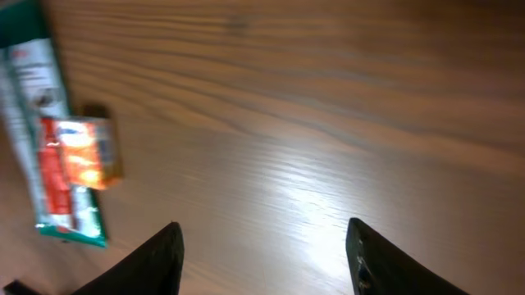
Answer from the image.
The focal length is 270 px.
Laterally, the package at [34, 97] lies away from the gripper tips by 0.27 m left.
The forward offset of the package at [34, 97] from the gripper's fingertips along the approach axis is 0.23 m.
